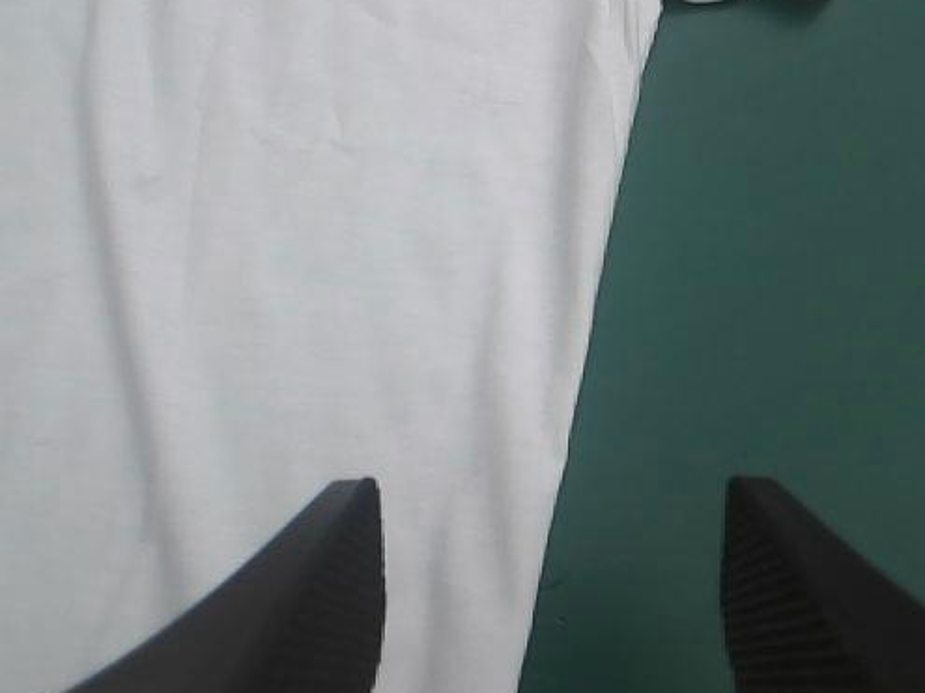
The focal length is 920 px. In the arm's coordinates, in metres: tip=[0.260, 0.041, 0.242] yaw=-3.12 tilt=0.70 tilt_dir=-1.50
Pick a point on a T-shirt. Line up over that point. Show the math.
T-shirt: pixel (277, 234)
Spot straight below the gripper: (554, 593)
Offset right in the picture: about -0.096 m
Offset up in the picture: about 0.113 m
Picture right, in the arm's axes = (cos(yaw), sin(yaw)) = (cos(-3.12), sin(-3.12)) = (-1.000, -0.022)
Picture up, in the arm's axes = (-sin(yaw), cos(yaw)) = (0.022, -1.000)
Move = offset right * picture right + offset up * picture up = -0.096 * (-1.000, -0.022) + 0.113 * (0.022, -1.000) = (0.098, -0.111) m
Target = tip + move = (0.260, 0.041) + (0.098, -0.111) = (0.358, -0.070) m
Length of the move = sqrt(0.098^2 + (-0.111)^2) = 0.148 m
Lined up before the move (within 0.02 m)? 0.148 >= 0.02, so no
